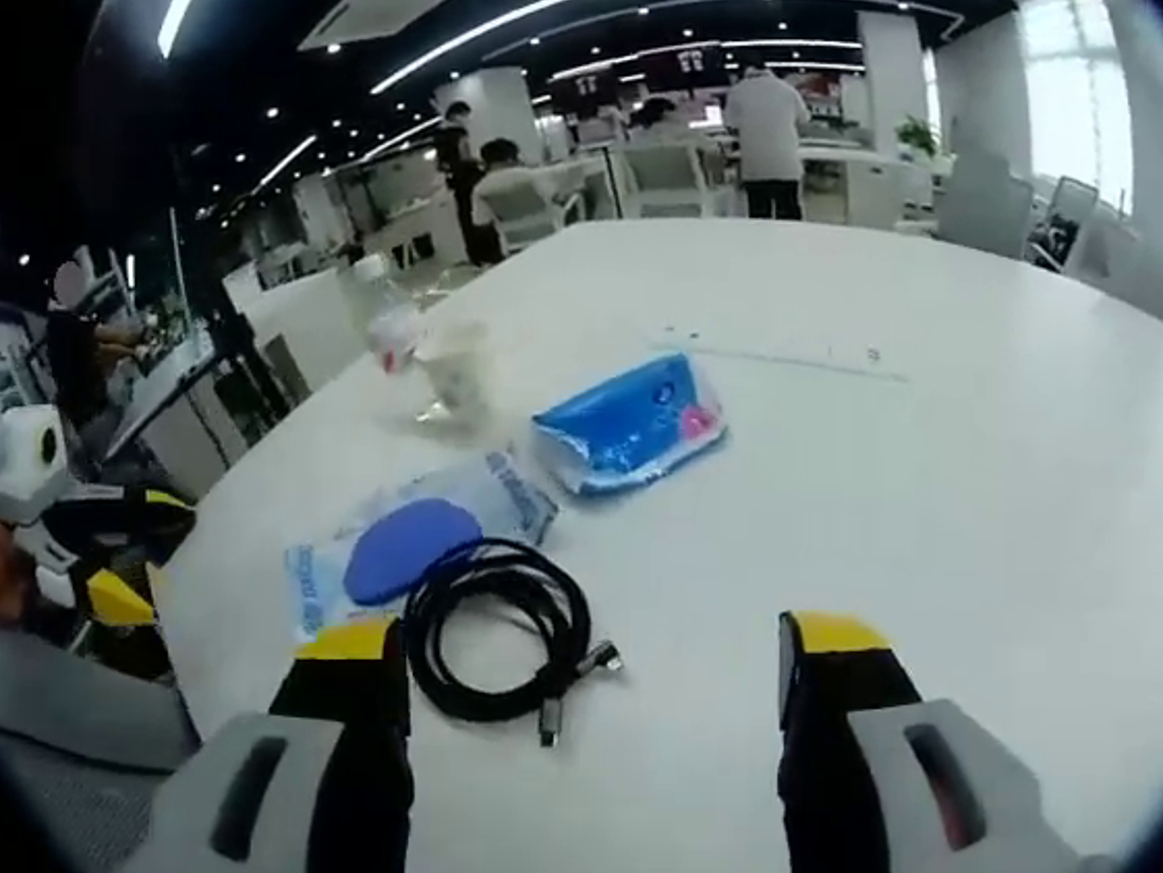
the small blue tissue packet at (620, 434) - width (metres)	0.080
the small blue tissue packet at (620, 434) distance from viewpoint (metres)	0.321
